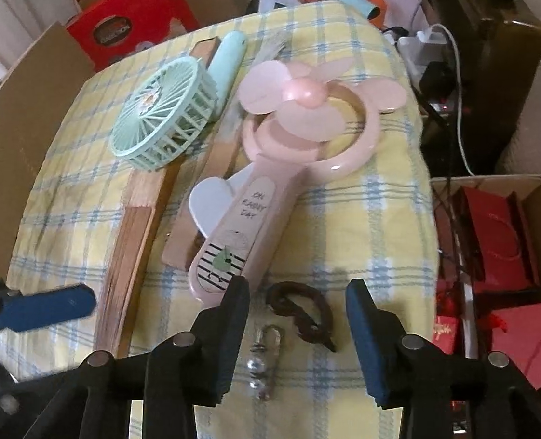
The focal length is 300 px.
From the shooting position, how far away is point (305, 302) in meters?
0.139

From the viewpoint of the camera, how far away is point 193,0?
0.536 m

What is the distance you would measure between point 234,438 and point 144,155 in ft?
0.541

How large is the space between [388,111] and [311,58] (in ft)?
0.285

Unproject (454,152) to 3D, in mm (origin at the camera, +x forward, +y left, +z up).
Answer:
(401, -295, 107)

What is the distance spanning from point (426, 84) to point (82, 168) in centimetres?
48.1

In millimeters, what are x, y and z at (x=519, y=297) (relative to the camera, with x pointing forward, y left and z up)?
(289, -336, -113)

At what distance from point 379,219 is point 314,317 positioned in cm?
5.9

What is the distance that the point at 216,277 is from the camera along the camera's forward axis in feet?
0.447

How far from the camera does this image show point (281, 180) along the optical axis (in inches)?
5.91

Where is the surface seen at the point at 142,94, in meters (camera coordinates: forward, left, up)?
(0.192, 0.098, 0.091)

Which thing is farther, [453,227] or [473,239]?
[453,227]

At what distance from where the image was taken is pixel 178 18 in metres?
0.510

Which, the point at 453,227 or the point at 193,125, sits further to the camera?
the point at 453,227

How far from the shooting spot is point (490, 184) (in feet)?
1.098

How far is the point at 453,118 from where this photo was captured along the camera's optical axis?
1.206ft

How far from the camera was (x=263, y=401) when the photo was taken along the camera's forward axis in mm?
125

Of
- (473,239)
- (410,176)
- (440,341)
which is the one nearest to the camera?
(410,176)

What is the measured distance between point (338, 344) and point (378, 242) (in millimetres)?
53

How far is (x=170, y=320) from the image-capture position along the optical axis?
0.515ft

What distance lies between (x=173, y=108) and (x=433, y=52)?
44.6 cm

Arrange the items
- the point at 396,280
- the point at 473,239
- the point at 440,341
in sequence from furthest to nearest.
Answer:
the point at 440,341, the point at 473,239, the point at 396,280

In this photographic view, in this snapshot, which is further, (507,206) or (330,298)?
(507,206)
